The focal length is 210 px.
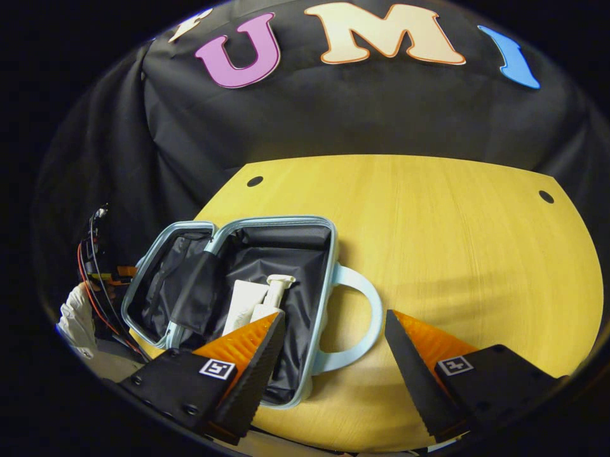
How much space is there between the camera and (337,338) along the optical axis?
24.5cm

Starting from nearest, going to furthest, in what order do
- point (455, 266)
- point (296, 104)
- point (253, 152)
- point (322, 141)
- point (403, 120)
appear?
point (455, 266)
point (403, 120)
point (296, 104)
point (322, 141)
point (253, 152)

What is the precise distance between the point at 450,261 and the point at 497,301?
4.68 inches

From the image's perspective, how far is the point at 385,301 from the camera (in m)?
0.27

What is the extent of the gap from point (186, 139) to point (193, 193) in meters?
0.29

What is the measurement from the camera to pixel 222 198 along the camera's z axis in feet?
2.10

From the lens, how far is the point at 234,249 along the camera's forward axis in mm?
390

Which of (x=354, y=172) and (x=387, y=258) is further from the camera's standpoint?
(x=354, y=172)

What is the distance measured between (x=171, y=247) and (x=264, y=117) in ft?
1.67

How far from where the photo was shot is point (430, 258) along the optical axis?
0.937 feet

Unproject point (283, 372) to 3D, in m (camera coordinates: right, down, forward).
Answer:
(-0.040, 0.221, 0.214)

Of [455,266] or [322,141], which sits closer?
[455,266]

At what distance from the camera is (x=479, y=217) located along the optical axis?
0.987 feet

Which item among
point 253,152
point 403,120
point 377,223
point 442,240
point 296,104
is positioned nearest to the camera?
point 442,240

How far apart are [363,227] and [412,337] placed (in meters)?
0.30

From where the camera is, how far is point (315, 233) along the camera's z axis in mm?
318

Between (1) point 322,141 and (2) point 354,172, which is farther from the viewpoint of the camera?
(1) point 322,141

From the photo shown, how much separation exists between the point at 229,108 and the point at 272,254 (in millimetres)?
587

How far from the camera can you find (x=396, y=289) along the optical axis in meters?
0.27

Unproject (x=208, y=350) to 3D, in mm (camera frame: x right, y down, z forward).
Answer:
(-56, 74, 84)

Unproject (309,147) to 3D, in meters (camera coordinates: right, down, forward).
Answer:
(0.006, -0.297, 0.616)

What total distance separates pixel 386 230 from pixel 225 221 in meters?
0.42

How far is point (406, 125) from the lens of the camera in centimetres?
45.3
